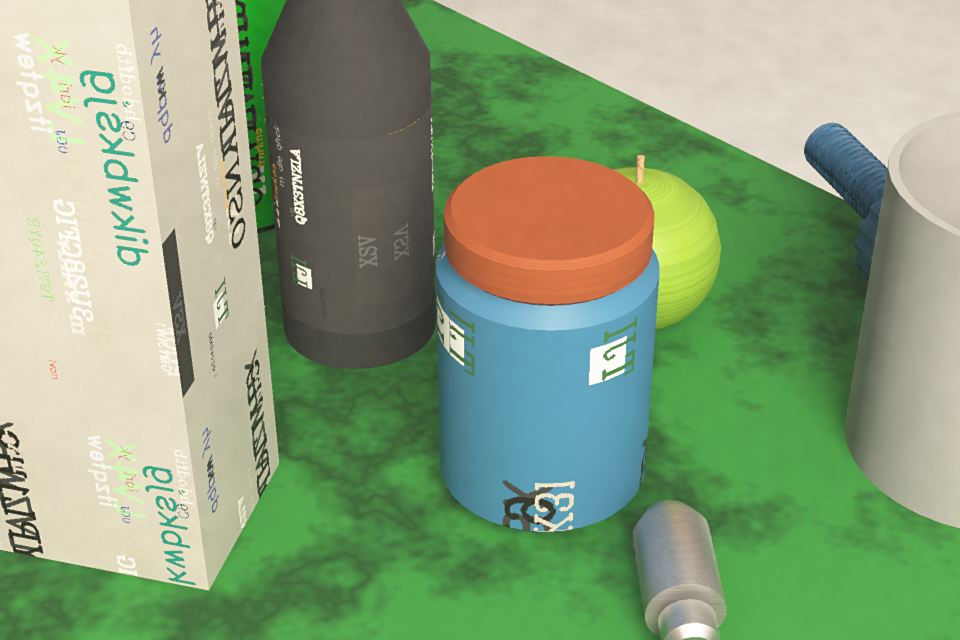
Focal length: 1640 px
width of the jar at pixel (x=545, y=342) in scene (m):
0.063
camera range to the plug at pixel (x=678, y=573) (m):
0.455
depth to the jar at pixel (x=545, y=342) (m):
0.452
longest extent of the jar at pixel (x=545, y=342) (m):
0.112
